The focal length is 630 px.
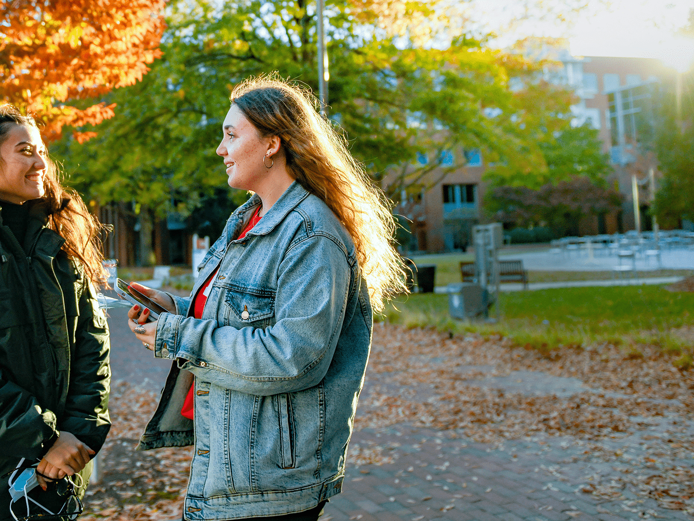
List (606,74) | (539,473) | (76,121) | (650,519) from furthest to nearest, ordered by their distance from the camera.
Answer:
(606,74) > (76,121) > (539,473) > (650,519)

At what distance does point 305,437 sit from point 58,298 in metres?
1.05

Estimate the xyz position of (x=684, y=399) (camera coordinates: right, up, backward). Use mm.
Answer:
(3442, -1421, -6691)

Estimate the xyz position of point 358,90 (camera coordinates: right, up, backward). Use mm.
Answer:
(191, 2950, -11055)

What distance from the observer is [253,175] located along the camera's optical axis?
78.4 inches

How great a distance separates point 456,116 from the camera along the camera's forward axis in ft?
40.9

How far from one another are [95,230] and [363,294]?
136 cm

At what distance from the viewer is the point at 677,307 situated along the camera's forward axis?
13324mm

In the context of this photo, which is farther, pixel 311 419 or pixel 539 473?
pixel 539 473

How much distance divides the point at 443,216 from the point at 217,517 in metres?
49.2

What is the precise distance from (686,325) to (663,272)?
478 inches

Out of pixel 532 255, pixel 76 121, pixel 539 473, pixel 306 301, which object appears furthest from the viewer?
pixel 532 255

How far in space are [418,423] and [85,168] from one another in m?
10.7

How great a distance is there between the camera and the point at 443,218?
164 feet

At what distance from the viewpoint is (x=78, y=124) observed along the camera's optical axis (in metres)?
5.79

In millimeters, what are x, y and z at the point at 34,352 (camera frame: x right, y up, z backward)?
(-1077, -317, -2123)

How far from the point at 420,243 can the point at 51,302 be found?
48.7 metres

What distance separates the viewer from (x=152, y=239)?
41.5 m

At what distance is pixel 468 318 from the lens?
12.3 m

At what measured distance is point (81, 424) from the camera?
218 cm

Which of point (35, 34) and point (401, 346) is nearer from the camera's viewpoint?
point (35, 34)

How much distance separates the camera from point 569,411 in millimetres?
6364

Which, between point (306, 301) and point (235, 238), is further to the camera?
point (235, 238)
